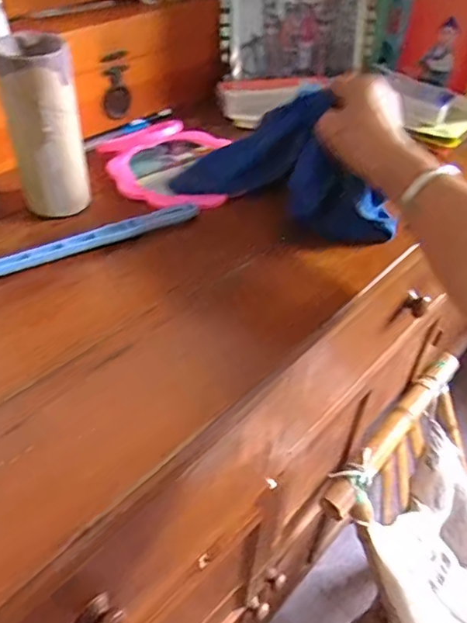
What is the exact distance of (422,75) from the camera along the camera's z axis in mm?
720

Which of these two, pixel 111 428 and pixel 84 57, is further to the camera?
pixel 84 57

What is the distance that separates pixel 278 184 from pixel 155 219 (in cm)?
12.5

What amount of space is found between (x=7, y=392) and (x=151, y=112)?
403mm

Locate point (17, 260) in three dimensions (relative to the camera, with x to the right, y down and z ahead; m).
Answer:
(-0.182, -0.043, 0.459)

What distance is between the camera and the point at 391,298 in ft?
2.091

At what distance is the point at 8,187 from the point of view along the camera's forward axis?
0.535 meters

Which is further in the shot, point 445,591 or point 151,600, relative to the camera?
point 445,591

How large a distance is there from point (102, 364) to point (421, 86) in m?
0.589

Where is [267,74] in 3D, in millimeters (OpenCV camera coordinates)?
(44, -308, 704)

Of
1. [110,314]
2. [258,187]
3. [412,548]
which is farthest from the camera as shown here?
[412,548]

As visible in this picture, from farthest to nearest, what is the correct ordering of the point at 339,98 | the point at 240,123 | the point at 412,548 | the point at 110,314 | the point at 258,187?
1. the point at 412,548
2. the point at 240,123
3. the point at 258,187
4. the point at 339,98
5. the point at 110,314

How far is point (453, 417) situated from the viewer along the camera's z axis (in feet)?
3.318

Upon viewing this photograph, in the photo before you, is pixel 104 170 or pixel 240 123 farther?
pixel 240 123

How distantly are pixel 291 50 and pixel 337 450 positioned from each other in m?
0.561

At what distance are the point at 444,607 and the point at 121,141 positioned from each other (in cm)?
99.2

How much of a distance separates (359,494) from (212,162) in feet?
1.814

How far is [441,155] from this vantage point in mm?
637

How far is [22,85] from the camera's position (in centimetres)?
42.2

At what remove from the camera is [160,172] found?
56.5 centimetres

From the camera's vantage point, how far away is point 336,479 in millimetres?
831

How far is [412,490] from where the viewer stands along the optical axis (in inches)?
39.37

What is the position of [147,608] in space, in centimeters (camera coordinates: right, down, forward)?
(-7.7, 26.6, 48.5)
